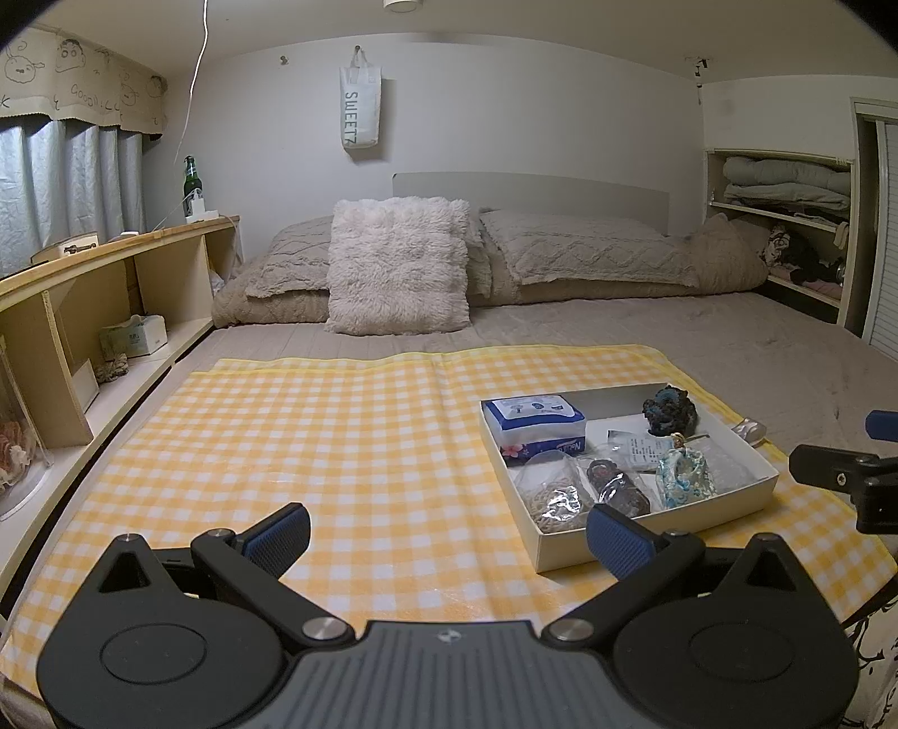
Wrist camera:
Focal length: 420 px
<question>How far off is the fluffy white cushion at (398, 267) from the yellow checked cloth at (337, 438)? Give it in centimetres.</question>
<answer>53.6 cm.</answer>
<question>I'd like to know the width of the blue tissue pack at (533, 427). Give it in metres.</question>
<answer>0.072 m.</answer>
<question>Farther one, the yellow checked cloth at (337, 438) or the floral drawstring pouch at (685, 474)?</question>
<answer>The yellow checked cloth.</answer>
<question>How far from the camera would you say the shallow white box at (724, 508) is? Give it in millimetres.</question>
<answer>363 mm.</answer>
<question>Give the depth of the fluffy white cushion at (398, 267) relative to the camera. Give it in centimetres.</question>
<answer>96.3 cm.</answer>
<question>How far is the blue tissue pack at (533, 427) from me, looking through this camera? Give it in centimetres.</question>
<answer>50.4 cm.</answer>
